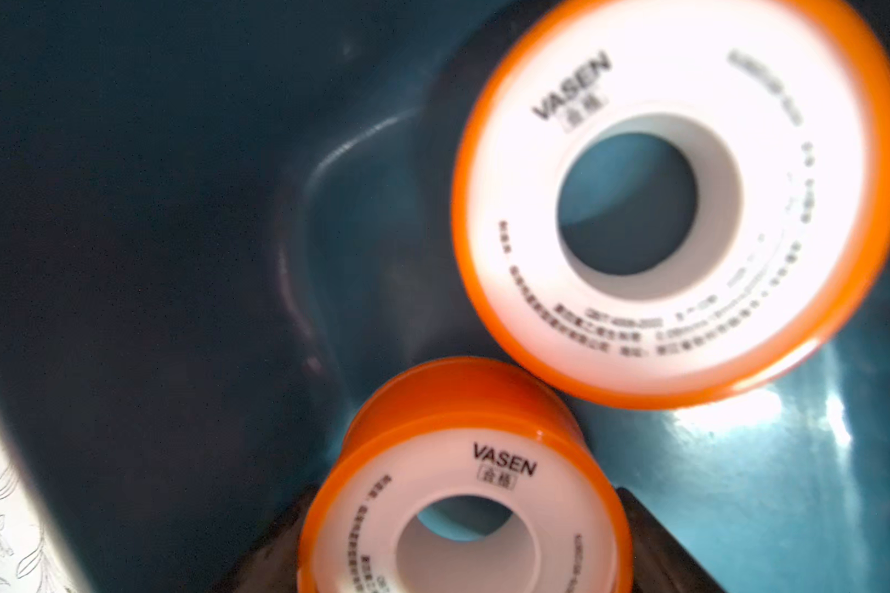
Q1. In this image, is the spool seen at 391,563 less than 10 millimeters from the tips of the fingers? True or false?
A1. False

